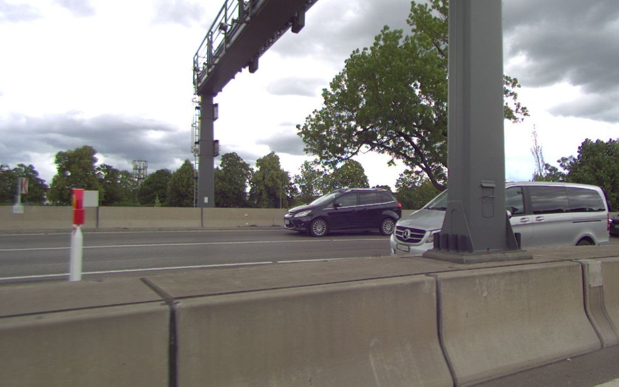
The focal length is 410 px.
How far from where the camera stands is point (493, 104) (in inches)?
172

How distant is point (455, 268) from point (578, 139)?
3651 cm

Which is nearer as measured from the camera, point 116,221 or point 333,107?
point 116,221

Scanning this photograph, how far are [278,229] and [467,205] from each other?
11.5 metres

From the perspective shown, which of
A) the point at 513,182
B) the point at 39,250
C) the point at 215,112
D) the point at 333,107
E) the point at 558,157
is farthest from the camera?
the point at 558,157

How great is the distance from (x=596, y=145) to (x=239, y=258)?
108 feet

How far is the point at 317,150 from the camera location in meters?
29.3

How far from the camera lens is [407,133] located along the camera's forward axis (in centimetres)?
2668

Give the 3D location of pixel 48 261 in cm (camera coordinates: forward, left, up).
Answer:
(812, 497, -125)

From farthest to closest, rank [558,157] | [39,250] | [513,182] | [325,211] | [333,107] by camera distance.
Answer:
[558,157] > [333,107] > [325,211] > [39,250] > [513,182]

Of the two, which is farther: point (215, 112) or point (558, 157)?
point (558, 157)

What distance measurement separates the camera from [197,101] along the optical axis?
1700 centimetres

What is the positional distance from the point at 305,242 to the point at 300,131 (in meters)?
18.2

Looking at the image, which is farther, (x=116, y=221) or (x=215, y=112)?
(x=215, y=112)

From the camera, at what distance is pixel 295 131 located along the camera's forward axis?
29.0 meters

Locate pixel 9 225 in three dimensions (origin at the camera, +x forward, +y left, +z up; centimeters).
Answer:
(1348, 944, -97)

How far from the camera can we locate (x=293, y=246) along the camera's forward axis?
10832 millimetres

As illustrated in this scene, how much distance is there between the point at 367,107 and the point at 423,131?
14.3 ft

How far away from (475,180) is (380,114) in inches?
821

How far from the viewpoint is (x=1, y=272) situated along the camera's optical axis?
6.99m

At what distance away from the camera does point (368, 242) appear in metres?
11.9

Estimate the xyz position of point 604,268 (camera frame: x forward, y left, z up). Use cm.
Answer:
(442, -327, -80)

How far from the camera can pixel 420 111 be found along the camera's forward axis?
23.5 m
